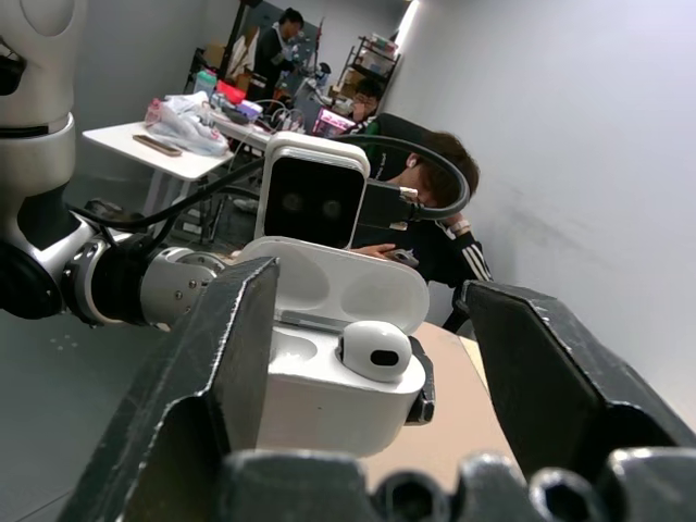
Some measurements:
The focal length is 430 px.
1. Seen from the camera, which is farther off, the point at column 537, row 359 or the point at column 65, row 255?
The farther one is the point at column 65, row 255.
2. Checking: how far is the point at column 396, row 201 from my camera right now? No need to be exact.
Roughly 197 millimeters.
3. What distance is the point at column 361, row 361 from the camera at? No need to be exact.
Roughly 125 millimeters.
